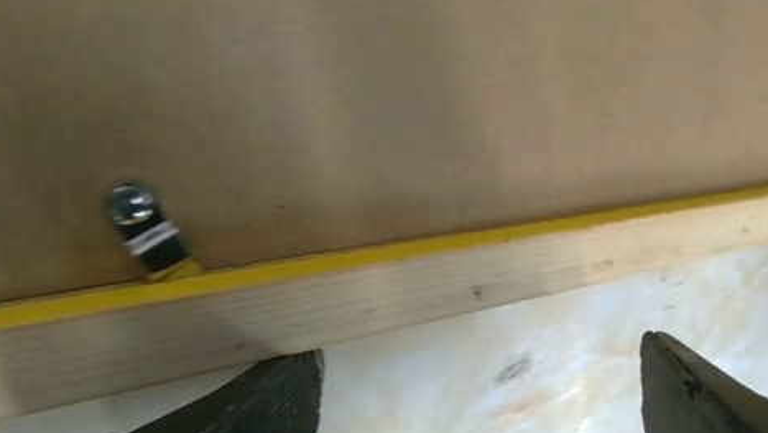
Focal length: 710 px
jaw tip to the brown backing board at (403, 51) distance: 6.3 centimetres
